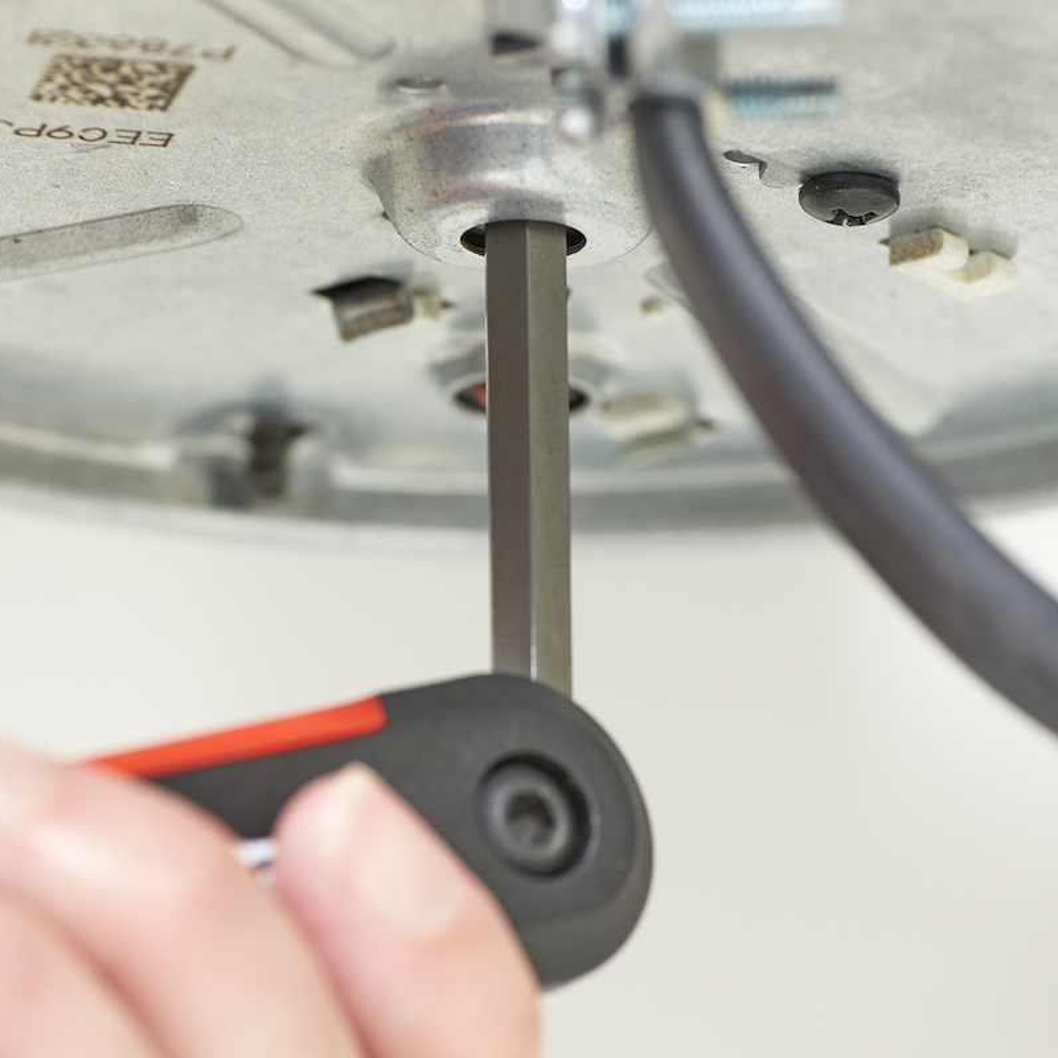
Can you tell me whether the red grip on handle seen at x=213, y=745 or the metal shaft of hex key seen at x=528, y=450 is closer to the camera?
the red grip on handle
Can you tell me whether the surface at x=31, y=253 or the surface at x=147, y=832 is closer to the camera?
the surface at x=147, y=832
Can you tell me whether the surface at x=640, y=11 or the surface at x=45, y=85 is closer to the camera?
the surface at x=640, y=11
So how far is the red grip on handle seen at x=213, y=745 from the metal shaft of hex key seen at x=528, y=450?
about 5.2 cm
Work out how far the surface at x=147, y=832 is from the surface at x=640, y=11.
about 6.7 cm
